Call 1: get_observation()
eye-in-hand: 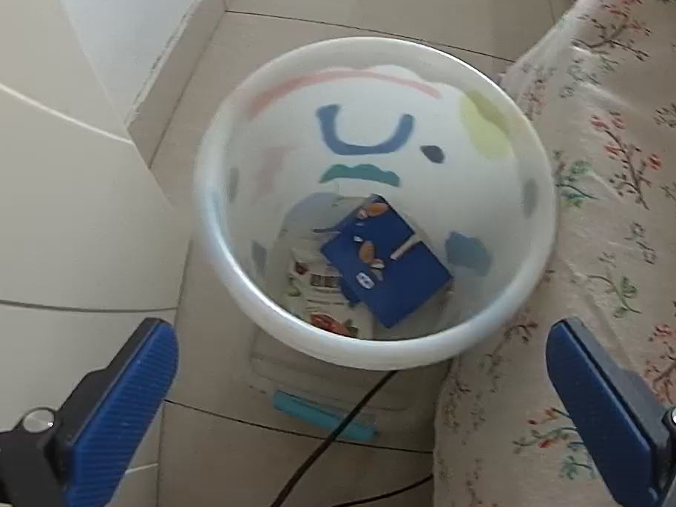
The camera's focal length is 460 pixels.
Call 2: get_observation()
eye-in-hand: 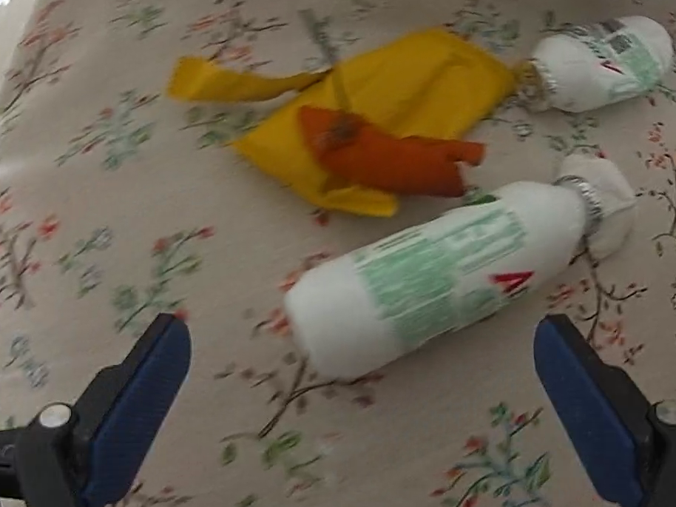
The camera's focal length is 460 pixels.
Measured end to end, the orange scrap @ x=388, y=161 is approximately 60 mm.
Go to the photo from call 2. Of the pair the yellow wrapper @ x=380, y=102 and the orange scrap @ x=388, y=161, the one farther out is the yellow wrapper.
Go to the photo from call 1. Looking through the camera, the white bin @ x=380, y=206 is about 384 mm away.
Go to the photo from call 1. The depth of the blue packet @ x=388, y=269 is 361 mm.
